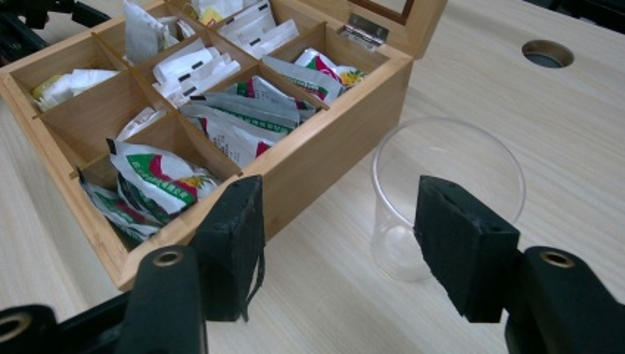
How wide is the hinge at (363,31) from the gripper's point of view (centimeters)?

I'd put it at 1.9 centimeters.

Could you figure out which of the hinge at (363,31) and the box at (302,165) is farther away?

That would be the hinge.

